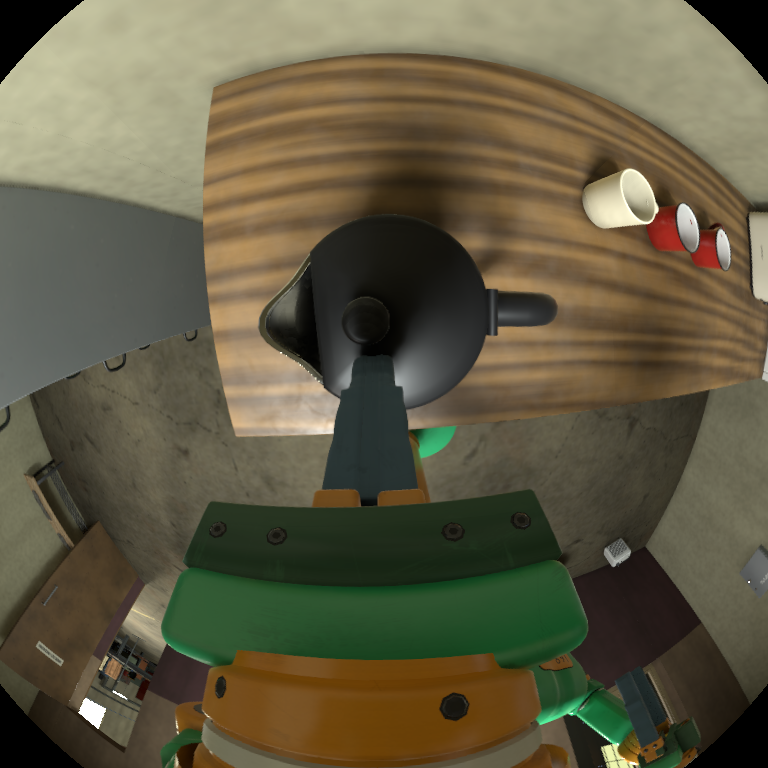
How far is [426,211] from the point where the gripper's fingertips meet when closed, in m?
0.275

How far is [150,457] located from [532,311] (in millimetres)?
2204

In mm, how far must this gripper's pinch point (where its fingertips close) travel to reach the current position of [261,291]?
274

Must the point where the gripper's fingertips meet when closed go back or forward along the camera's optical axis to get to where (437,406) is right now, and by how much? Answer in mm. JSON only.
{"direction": "forward", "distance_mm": 248}

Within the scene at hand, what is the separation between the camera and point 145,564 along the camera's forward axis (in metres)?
1.957

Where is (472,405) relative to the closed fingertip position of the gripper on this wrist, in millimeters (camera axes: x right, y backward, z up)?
(136, -249, -40)

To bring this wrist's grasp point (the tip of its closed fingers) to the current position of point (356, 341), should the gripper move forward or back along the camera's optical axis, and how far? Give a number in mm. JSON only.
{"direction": "back", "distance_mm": 26}

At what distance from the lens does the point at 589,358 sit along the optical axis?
39.6 centimetres

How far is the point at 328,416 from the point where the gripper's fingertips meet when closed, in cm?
26.7

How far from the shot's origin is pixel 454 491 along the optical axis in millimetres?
1578

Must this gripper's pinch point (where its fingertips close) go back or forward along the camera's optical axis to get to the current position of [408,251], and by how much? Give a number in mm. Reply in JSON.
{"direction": "back", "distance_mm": 22}

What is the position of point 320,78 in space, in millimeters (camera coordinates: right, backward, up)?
(-92, -253, 445)

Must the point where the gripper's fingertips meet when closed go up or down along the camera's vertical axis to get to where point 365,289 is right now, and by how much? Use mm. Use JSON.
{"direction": "up", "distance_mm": 42}

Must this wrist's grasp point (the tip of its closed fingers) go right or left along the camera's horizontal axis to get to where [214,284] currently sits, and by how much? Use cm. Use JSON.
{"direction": "left", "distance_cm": 23.4}

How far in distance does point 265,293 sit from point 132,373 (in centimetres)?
165.9

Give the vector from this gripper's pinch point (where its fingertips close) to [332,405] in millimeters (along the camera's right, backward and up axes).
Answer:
(-67, -245, -39)

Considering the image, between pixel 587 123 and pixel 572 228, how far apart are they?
8.80 inches

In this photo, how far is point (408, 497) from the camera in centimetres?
7.3

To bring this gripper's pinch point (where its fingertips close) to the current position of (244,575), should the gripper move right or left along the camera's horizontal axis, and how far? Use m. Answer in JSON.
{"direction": "left", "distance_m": 0.022}

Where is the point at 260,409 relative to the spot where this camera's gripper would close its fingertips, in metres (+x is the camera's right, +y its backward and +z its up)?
(-0.179, -0.245, -0.047)
